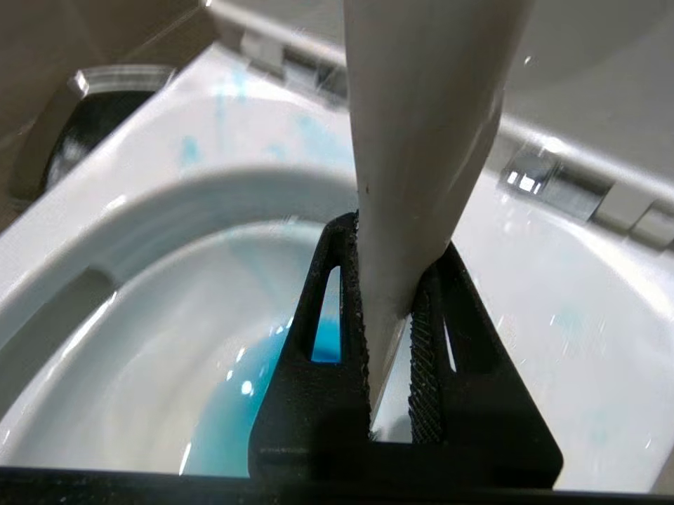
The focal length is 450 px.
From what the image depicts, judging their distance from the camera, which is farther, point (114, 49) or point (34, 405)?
point (114, 49)

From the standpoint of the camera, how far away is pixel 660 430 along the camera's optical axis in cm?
20.5

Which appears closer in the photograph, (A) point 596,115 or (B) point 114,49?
(A) point 596,115

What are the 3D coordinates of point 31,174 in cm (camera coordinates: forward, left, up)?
(48.3, 33.0, 8.5)

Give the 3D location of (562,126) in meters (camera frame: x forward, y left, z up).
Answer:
(0.236, -0.118, 0.066)

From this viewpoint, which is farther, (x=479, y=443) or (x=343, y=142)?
(x=343, y=142)

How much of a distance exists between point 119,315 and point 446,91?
1.112 feet

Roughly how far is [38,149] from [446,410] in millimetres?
574

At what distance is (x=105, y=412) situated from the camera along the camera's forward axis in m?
0.34

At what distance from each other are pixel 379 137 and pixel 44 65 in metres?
0.62

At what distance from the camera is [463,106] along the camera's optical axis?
6.9cm

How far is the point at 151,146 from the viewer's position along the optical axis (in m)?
0.32

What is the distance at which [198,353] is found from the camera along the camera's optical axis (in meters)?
0.38

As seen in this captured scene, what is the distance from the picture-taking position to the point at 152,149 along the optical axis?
1.048 ft

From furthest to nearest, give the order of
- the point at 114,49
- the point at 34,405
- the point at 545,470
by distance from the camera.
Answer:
the point at 114,49
the point at 34,405
the point at 545,470

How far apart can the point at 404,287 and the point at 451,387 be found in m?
0.04

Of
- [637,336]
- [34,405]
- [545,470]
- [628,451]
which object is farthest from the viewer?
[34,405]

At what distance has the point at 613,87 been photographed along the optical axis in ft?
0.68

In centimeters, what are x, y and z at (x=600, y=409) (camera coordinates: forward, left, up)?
(21.2, -12.5, -7.5)

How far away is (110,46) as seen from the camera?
23.02 inches

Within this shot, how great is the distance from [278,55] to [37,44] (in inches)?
14.90

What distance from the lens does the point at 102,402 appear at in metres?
0.34

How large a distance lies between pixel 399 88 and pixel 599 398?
211 mm
